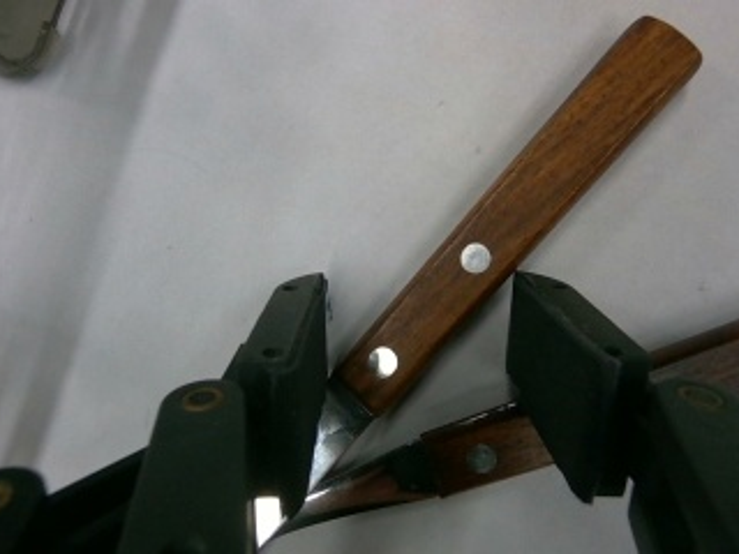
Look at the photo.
<question>Along the viewing direction, how far away is pixel <105, 455>? [inches]</question>
<answer>Roughly 4.5 in.</answer>
<question>What's the camera's distance to pixel <511, 506>? [inches]</question>
<answer>Roughly 4.2 in.</answer>
<question>depth from camera for pixel <10, 68>
[inches]</question>
<answer>Roughly 4.4 in.</answer>
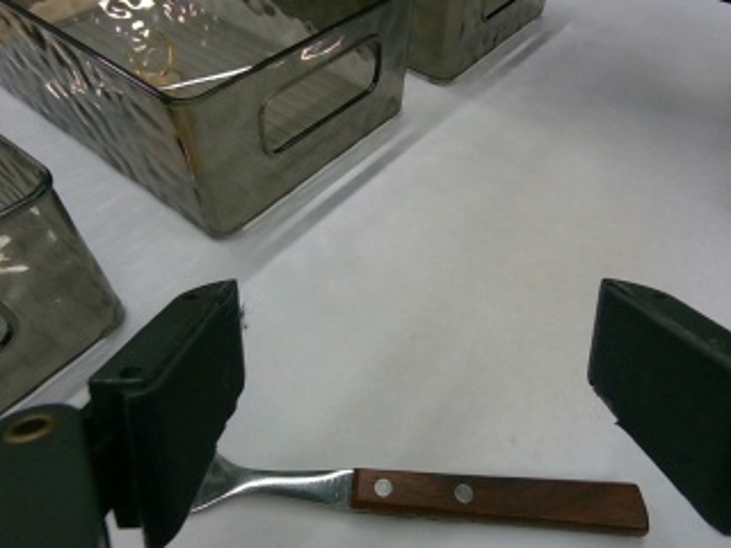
<question>Along the viewing direction, how far away is pixel <119, 170>? [inches]</question>
<answer>Roughly 10.3 in.</answer>
<question>What's the camera's distance to pixel <729, 437>? [inches]</question>
<answer>Roughly 2.6 in.</answer>
<question>depth from camera for pixel <103, 263>
[inches]</question>
<answer>Roughly 9.0 in.</answer>
